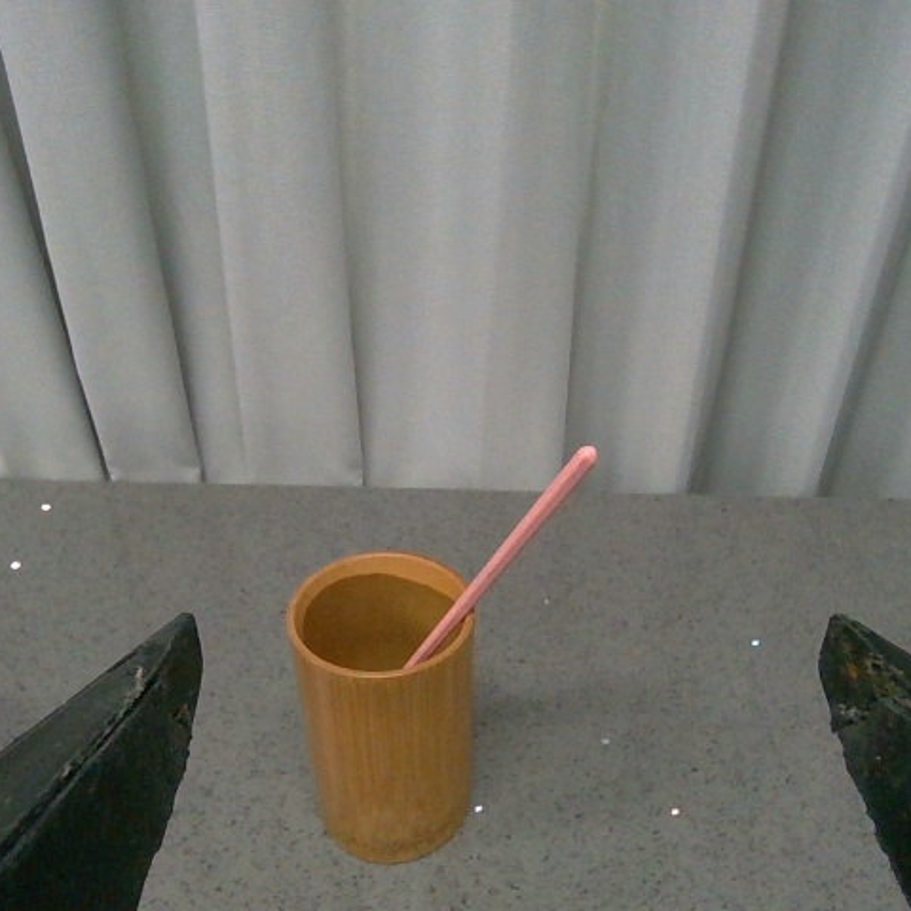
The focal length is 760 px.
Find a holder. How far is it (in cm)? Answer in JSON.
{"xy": [380, 708], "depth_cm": 30.0}
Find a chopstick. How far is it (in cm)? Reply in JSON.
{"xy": [507, 555], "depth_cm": 30.0}
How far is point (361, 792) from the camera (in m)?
0.330
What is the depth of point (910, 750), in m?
0.082
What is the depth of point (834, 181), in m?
0.541
